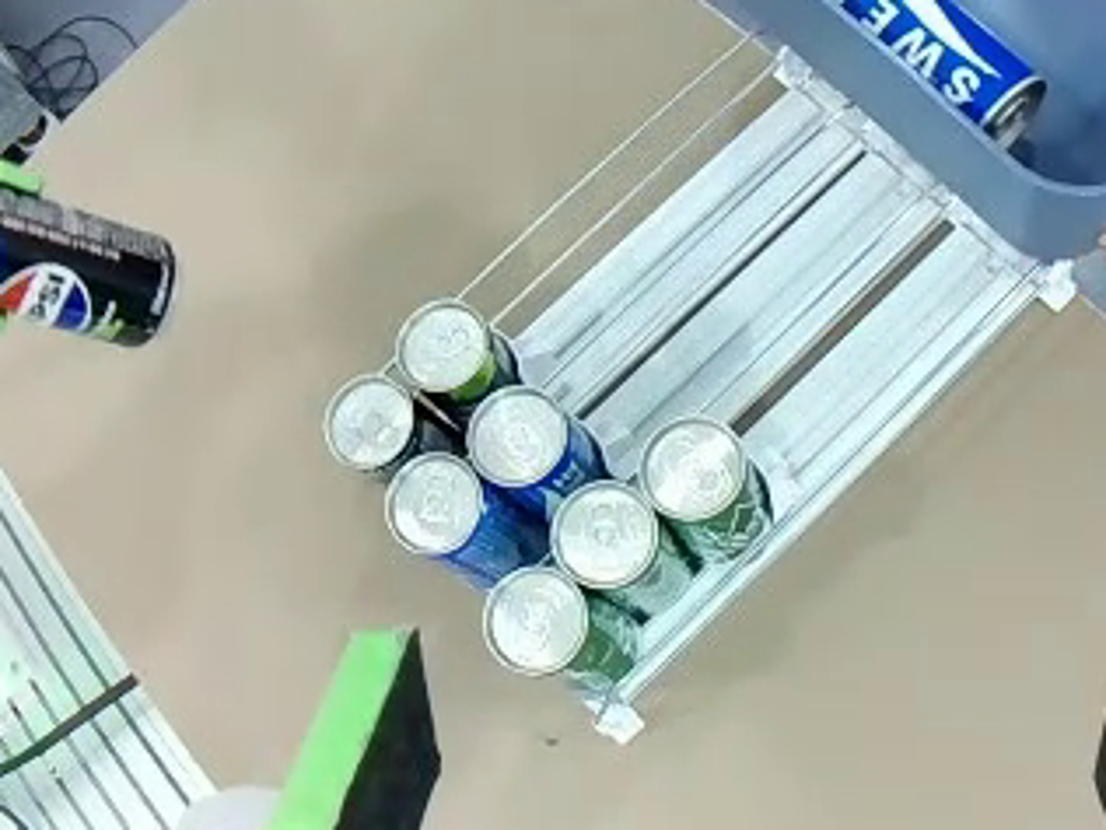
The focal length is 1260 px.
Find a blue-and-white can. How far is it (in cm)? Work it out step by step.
Pixel: (442, 513)
Edges: (434, 560), (488, 491)
Size in pixels = √((488 − 434)² + (560 − 491)²) = 88 px
Physical size ≈ 4.4 cm
Depth = focal length × physical size ÷ size in pixels = 1260 × 4.4 ÷ 88 = 63.0 cm
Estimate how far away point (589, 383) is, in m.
0.764
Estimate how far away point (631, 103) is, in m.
0.838
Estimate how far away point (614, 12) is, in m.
0.867
